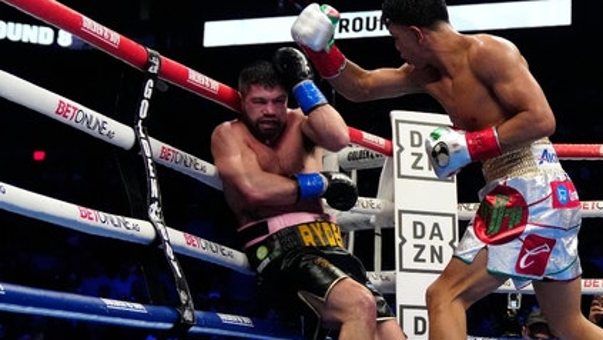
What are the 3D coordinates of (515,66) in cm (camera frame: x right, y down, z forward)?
(56, -27, 300)

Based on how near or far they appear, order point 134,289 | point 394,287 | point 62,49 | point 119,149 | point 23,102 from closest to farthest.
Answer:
point 23,102 < point 119,149 < point 394,287 < point 134,289 < point 62,49

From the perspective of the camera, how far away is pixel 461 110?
3.13 meters

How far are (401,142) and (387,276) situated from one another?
491 mm

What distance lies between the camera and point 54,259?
11.2m

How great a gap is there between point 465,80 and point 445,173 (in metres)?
0.29

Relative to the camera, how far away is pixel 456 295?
9.73ft

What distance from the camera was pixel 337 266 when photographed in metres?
3.38

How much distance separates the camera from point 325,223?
3.54m

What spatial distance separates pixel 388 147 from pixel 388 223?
0.27 meters

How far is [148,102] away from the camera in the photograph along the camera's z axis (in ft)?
10.6

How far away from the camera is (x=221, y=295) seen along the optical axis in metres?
11.1

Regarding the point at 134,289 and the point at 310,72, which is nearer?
the point at 310,72

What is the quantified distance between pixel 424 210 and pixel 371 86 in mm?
685

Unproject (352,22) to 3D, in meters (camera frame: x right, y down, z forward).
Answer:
(0.58, -1.65, 12.76)

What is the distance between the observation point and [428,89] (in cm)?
328

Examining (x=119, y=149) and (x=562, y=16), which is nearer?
(x=119, y=149)

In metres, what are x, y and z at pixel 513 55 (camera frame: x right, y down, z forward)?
(0.56, -0.30, 3.02)

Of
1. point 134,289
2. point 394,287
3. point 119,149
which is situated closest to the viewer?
point 119,149

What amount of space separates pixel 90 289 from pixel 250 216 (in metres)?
7.23

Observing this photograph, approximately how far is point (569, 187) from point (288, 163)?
0.92 m

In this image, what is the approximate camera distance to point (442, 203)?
4011 millimetres

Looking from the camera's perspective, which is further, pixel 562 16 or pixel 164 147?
pixel 562 16
